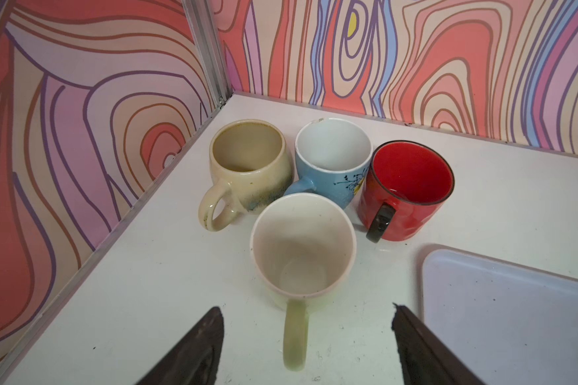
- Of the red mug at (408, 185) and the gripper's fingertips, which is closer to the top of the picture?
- The red mug at (408, 185).
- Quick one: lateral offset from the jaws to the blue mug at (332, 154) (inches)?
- Right 1.3 inches.
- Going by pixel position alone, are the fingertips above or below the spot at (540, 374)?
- Above.
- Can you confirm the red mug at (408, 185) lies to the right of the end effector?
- Yes.
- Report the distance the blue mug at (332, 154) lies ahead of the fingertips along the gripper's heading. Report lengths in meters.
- About 0.202 meters.
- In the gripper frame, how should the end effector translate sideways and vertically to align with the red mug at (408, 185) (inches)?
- Right 5.4 inches, down 1.4 inches.
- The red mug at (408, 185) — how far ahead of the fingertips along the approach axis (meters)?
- About 0.208 meters.
